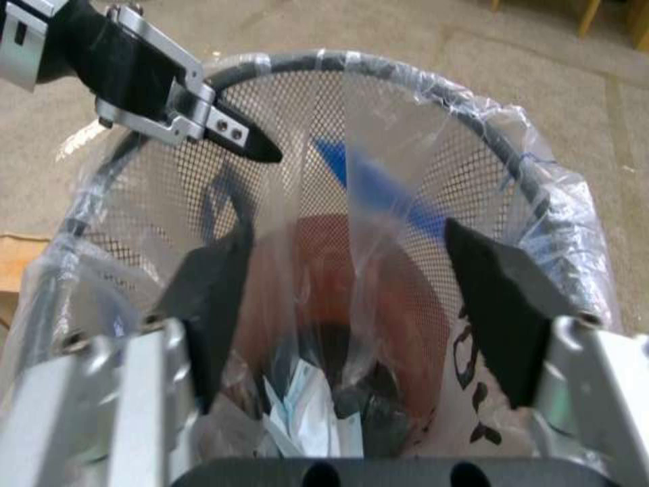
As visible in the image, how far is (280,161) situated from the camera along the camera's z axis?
0.254m

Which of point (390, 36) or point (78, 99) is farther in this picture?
point (390, 36)

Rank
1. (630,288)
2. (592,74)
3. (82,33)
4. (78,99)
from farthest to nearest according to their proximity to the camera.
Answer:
(592,74)
(78,99)
(630,288)
(82,33)

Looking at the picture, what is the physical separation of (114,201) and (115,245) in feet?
0.062

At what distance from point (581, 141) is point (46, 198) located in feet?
4.147

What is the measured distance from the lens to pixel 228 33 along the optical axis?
111.7 cm

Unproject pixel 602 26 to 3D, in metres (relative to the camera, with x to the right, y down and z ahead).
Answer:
(1.118, -0.654, 1.321)

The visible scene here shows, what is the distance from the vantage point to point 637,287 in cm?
61.1

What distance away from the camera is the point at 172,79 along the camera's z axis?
187 millimetres

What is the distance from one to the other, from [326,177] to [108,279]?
16.2cm

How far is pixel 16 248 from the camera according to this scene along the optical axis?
0.473 meters

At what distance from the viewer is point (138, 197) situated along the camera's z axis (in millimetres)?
202

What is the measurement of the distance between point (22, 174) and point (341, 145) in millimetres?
787

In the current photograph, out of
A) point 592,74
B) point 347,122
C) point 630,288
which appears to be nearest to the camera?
point 347,122

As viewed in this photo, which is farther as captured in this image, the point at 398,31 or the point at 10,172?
the point at 398,31

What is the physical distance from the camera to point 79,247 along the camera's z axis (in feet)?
0.533

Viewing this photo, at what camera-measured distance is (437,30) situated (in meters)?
1.223

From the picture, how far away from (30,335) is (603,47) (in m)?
1.668

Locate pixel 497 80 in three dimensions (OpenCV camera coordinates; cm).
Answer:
(54.4, -38.4, 103.2)

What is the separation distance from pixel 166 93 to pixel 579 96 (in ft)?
4.022

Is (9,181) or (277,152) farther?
(9,181)

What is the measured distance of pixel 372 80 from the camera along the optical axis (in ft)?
0.737

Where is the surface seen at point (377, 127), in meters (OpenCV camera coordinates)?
(0.038, -0.063, 0.240)
